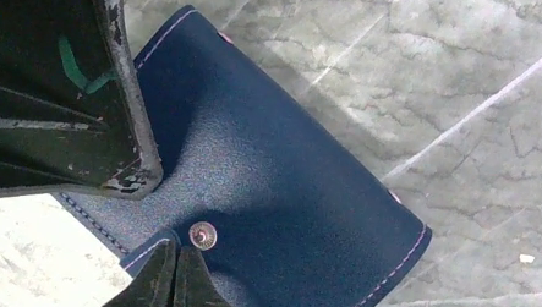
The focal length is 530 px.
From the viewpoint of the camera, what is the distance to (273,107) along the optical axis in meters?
0.168

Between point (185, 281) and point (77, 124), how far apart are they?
4.5 cm

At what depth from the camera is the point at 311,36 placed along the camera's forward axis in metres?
0.181

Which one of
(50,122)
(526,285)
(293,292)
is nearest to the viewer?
(50,122)

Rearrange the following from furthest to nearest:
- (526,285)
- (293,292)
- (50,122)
1. (526,285)
2. (293,292)
3. (50,122)

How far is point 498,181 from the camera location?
0.182 metres

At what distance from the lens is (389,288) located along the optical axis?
0.532 ft

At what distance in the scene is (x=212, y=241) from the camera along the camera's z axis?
0.538 feet

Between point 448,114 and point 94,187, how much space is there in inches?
4.48

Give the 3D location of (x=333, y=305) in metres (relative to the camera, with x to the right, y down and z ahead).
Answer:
(0.018, 0.046, 0.162)

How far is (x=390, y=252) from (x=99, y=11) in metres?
0.108

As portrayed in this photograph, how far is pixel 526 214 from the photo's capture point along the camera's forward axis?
0.183m

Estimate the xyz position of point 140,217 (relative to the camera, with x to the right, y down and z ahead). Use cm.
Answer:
(-4.2, 2.0, 16.6)

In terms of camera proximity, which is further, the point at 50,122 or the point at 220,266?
the point at 220,266

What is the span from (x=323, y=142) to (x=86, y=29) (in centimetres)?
8.5

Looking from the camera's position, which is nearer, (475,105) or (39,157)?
(39,157)

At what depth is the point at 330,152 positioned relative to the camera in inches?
6.64

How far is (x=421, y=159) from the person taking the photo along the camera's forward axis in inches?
7.20

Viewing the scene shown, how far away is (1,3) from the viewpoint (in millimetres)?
96

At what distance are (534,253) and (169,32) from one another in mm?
138

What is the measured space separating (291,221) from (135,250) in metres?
0.051

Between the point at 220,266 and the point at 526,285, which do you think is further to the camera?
the point at 526,285

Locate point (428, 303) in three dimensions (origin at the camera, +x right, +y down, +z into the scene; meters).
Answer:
(0.054, 0.052, 0.188)
